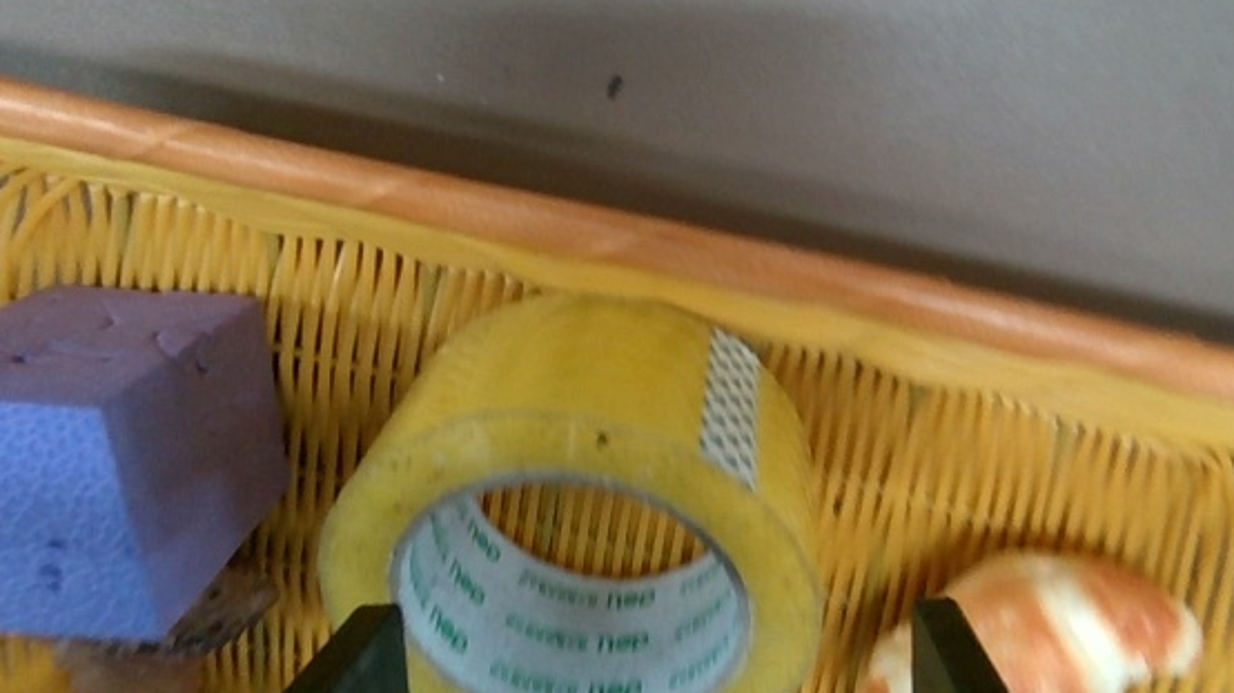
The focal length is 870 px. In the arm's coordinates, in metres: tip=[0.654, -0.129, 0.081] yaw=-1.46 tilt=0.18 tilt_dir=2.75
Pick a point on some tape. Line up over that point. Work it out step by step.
Tape: pixel (542, 662)
Spot straight below the gripper: (701, 439)
Gap right in the picture ≈ -0.037 m
Gap up in the picture ≈ -0.044 m
Picture right, in the arm's axes = (cos(yaw), sin(yaw)) = (cos(-1.46), sin(-1.46)) = (0.111, -0.994)
Picture up, in the arm's axes = (-sin(yaw), cos(yaw)) = (0.994, 0.111)
Move = gap right × picture right + gap up × picture up = -0.037 × (0.111, -0.994) + (-0.044) × (0.994, 0.111) = (-0.048, 0.032) m
Target = tip + move = (0.654, -0.129) + (-0.048, 0.032) = (0.606, -0.097) m
Distance to move = √((-0.048)² + 0.032²) = 0.058 m
Already lined up (within 0.02 m)? 0.058 ≥ 0.02, so no
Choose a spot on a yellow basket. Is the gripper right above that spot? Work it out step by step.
Yellow basket: pixel (983, 424)
Spot straight below the gripper: (701, 439)
Gap right in the picture ≈ 0.075 m
Gap up in the picture ≈ 0.010 m
Picture right, in the arm's axes = (cos(yaw), sin(yaw)) = (cos(-1.46), sin(-1.46)) = (0.111, -0.994)
Picture up, in the arm's axes = (-sin(yaw), cos(yaw)) = (0.994, 0.111)
Move = gap right × picture right + gap up × picture up = 0.075 × (0.111, -0.994) + 0.010 × (0.994, 0.111) = (0.018, -0.073) m
Target = tip + move = (0.654, -0.129) + (0.018, -0.073) = (0.672, -0.202) m
Distance to move = √(0.018² + (-0.073)²) = 0.075 m
Lined up (within 0.02 m)? 0.075 ≥ 0.02, so no
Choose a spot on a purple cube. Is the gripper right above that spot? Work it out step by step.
Purple cube: pixel (141, 420)
Spot straight below the gripper: (701, 439)
Gap right in the picture ≈ -0.116 m
Gap up in the picture ≈ 0.028 m
Picture right, in the arm's axes = (cos(yaw), sin(yaw)) = (cos(-1.46), sin(-1.46)) = (0.111, -0.994)
Picture up, in the arm's axes = (-sin(yaw), cos(yaw)) = (0.994, 0.111)
Move = gap right × picture right + gap up × picture up = -0.116 × (0.111, -0.994) + 0.028 × (0.994, 0.111) = (0.015, 0.118) m
Target = tip + move = (0.654, -0.129) + (0.015, 0.118) = (0.669, -0.011) m
Distance to move = √(0.015² + 0.118²) = 0.119 m
Lined up (within 0.02 m)? 0.119 ≥ 0.02, so no
